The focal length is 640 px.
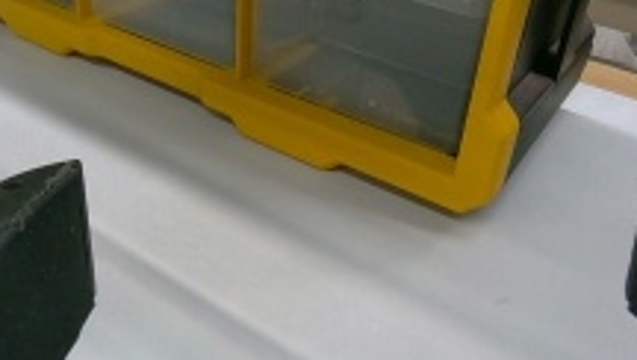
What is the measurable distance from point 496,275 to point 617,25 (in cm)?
121.5

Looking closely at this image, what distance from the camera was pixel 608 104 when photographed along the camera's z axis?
377 millimetres

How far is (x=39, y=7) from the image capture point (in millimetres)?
376

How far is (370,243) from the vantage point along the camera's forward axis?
0.26m

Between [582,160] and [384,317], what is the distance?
0.16m

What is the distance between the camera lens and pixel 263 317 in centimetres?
22.3

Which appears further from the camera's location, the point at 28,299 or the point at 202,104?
the point at 202,104

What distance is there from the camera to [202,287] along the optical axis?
9.14 inches

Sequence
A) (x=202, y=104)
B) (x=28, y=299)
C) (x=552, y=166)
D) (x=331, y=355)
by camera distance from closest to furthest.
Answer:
(x=28, y=299), (x=331, y=355), (x=552, y=166), (x=202, y=104)

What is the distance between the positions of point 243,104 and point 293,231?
0.08 m

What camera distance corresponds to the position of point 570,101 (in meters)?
0.38

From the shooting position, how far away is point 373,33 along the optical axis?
0.27 meters

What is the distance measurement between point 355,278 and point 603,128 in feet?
0.63

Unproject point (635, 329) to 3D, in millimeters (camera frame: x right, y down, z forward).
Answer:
(112, 53, 231)

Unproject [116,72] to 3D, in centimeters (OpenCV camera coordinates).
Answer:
(-11.7, -6.3, 36.7)

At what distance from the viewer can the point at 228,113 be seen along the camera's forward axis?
317 mm

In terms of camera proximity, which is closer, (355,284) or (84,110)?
(355,284)

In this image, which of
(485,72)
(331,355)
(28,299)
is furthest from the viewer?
(485,72)

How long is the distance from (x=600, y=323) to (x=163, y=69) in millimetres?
238

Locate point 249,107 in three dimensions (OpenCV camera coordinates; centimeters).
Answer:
(-3.3, -3.5, 30.7)

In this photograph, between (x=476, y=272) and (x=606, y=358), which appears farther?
(x=476, y=272)

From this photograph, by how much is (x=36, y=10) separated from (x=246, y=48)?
0.15m

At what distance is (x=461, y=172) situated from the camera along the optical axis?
257 millimetres
